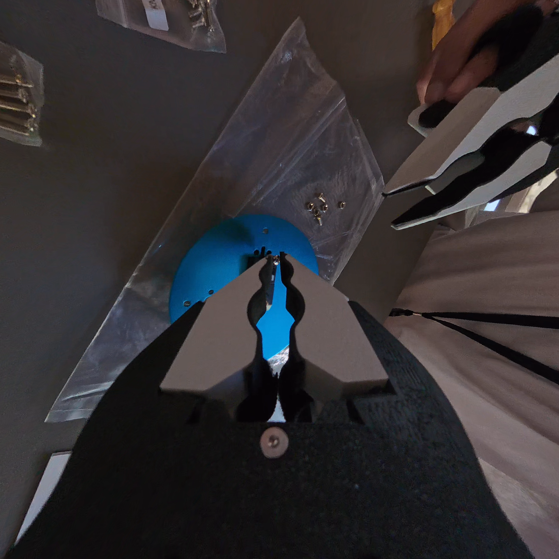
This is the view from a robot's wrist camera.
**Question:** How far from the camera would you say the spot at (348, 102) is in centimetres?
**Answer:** 20.2

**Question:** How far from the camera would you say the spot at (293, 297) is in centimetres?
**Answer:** 10.4

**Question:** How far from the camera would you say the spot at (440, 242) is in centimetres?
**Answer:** 43.1

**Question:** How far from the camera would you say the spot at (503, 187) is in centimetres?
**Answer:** 15.6

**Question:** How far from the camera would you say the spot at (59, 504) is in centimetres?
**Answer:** 4.4

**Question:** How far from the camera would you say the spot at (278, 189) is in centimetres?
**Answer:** 19.2

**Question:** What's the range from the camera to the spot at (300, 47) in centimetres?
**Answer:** 16.8

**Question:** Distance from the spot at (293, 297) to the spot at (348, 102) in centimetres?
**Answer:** 19.5

